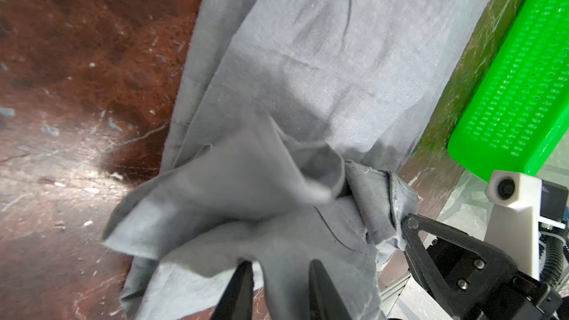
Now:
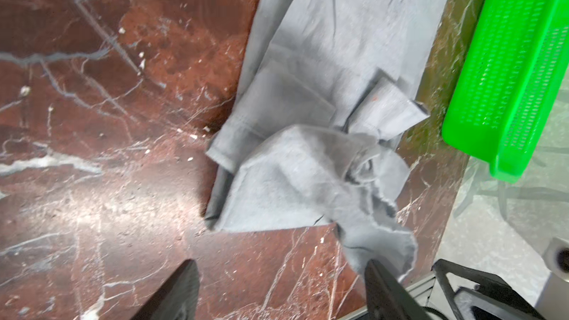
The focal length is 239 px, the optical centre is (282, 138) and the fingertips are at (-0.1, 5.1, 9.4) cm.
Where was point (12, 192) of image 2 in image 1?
out of view
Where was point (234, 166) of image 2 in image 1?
[157, 255]
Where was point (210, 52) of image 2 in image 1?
[114, 49]
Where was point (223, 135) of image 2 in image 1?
[139, 214]
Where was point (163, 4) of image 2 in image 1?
out of view
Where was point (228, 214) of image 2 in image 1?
[149, 315]
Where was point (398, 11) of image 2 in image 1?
out of view
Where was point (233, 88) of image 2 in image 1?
[167, 109]
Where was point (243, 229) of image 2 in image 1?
[179, 318]
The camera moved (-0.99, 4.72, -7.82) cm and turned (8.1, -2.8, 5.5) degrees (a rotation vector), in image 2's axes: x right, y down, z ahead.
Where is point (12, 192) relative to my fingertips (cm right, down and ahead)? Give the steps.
Match in image 1: out of view, so can't triangulate
Depth by eye ≈ 13.7 cm
Right of the camera ≈ -15.6 cm
Down from the camera ≈ 2.9 cm
From the fingertips = (right, down, depth) - fingertips = (-15.6, 2.9, 13.7) - (-0.1, 5.1, 9.4) = (-15.5, -2.2, 4.3) cm
Between the fingers? no
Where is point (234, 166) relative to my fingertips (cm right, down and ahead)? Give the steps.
Match in image 1: (157, 255)
Lens distortion: small
Corrected for the turn = (157, 255) rotated by (-8.1, 2.8, -5.5) degrees = (175, 309)
Parallax in y = 309 - 166 = 143 px
Pixels from centre = 309 - 138 = 171 px
Depth = (focal length × move down - pixels from centre × move ahead) / parallax = (239 × 4.72 - 171 × (-7.82)) / 143 = (1128.08 - (-1337.22)) / 143 = 2465.3 / 143 = 17.2 cm
Right of the camera = (x - centre x) × depth / focal length = (234 - 282) × 17.2 / 239 = -3.5 cm
Down from the camera = (y - centre y) × depth / focal length = (166 - 138) × 17.2 / 239 = 2.0 cm
From the fingertips = (right, down, depth) - fingertips = (-3.5, 2.0, 17.2) - (-0.1, 5.1, 9.4) = (-3.4, -3.1, 7.8) cm
Between the fingers? no
